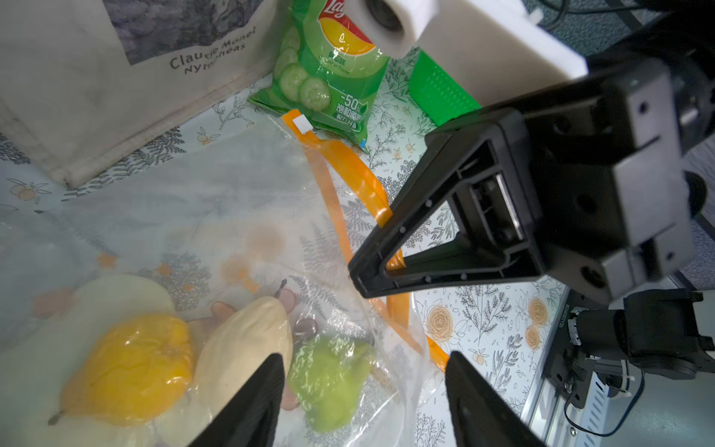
Suppose the image is mirrored across its vertical midline. Is the yellow fruit at (131, 367) then left or right of centre?
Answer:
right
Excluding the object nearer the left edge of the view, which one remains, the beige fruit at (248, 340) or the yellow fruit at (131, 367)?
Answer:
the beige fruit
Gripper yanks the beige fruit at (248, 340) sideways, camera view: which way does it go, left or right?
Answer:
right
